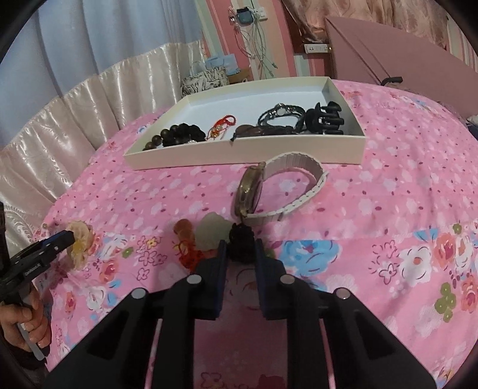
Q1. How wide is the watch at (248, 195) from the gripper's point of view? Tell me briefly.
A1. Looks like 45 mm.

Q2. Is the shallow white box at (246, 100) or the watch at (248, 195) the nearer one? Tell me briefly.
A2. The watch is the nearer one.

